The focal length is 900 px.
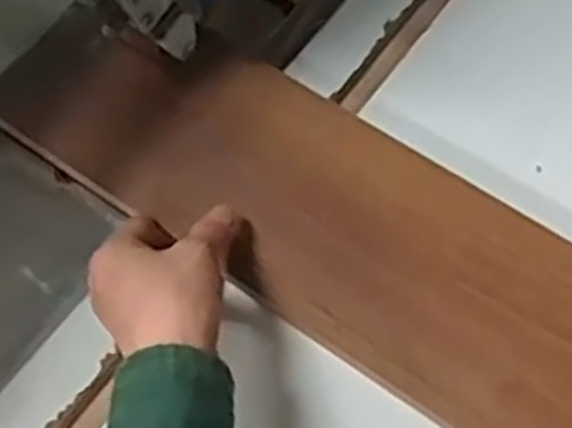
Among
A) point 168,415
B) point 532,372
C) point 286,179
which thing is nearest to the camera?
point 168,415

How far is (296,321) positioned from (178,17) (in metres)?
0.191

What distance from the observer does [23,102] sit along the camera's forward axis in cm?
56.0

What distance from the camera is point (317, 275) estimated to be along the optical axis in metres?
0.509

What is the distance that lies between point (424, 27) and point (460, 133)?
90mm

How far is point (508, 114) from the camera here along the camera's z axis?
56.6 cm

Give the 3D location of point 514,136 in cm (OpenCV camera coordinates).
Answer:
(14.5, -4.9, 56.2)

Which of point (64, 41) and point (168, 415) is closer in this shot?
point (168, 415)

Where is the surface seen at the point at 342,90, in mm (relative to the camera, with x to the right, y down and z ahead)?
(37, -80, 581)

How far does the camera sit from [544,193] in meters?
0.546

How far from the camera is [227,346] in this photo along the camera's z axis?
510 mm

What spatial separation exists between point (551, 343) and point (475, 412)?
5.7 centimetres

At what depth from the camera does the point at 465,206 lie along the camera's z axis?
0.521m

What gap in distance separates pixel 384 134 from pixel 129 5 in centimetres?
16.8

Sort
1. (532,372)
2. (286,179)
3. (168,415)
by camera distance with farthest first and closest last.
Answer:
(286,179)
(532,372)
(168,415)

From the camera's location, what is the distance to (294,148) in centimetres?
53.3

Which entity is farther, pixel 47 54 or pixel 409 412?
pixel 47 54

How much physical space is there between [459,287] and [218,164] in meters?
0.156

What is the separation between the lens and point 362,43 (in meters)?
0.600

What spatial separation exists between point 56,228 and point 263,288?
20.6 centimetres

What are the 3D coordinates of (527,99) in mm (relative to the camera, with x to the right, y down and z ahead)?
(156, -74, 571)

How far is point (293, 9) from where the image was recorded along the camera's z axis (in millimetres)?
623

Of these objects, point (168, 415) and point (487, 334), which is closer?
point (168, 415)
